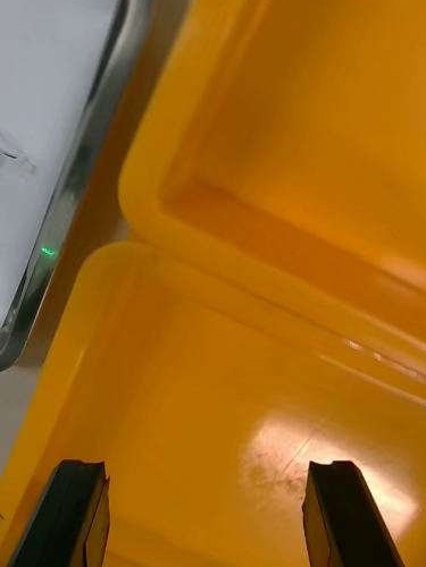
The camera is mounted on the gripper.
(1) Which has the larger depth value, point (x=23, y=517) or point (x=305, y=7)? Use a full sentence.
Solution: Looking at point (x=23, y=517) and point (x=305, y=7), the one further back is point (x=23, y=517).
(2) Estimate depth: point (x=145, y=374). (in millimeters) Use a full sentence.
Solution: From the look of it, point (x=145, y=374) is 295 mm from the camera.
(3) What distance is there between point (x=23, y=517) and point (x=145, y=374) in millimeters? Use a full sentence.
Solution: The distance from point (x=23, y=517) to point (x=145, y=374) is 111 mm.
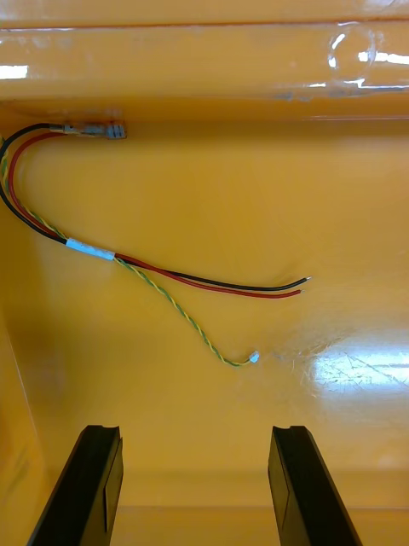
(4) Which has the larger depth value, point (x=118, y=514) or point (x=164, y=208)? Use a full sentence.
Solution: Looking at point (x=118, y=514) and point (x=164, y=208), the one further back is point (x=118, y=514).
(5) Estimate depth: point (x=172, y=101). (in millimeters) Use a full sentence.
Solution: From the look of it, point (x=172, y=101) is 88 mm from the camera.
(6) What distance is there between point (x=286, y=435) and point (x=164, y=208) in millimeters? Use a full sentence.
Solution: The distance from point (x=286, y=435) to point (x=164, y=208) is 110 mm.
